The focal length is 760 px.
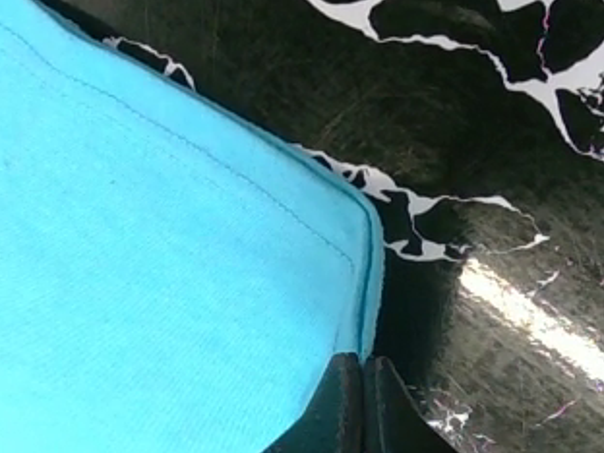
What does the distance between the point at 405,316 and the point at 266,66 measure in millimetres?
70

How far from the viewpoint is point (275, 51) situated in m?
0.176

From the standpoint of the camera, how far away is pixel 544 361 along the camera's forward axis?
0.182 m

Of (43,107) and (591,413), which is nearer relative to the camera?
(591,413)

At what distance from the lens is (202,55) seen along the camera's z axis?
0.183m

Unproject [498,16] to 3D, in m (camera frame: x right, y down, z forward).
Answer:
(0.040, -0.043, 0.155)

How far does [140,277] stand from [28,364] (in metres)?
0.060

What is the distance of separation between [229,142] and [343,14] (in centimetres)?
4.2

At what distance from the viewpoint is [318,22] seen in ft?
0.557

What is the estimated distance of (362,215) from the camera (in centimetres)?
18.1

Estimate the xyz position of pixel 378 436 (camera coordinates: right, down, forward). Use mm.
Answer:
(10, 28, 100)

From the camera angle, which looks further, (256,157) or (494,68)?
(256,157)

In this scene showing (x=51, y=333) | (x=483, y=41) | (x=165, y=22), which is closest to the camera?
(x=483, y=41)

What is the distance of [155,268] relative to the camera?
0.213 metres

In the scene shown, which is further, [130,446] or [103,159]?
[130,446]

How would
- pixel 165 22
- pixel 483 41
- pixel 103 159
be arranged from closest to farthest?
pixel 483 41, pixel 165 22, pixel 103 159

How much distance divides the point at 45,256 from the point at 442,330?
11.6cm

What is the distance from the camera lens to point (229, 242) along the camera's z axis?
20.1 cm

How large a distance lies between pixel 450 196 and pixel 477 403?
0.191ft

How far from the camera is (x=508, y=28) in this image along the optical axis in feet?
0.510

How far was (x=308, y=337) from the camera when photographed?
8.08 inches

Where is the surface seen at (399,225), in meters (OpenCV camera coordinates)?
(0.024, 0.000, 0.182)

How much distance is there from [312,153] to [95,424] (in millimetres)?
126
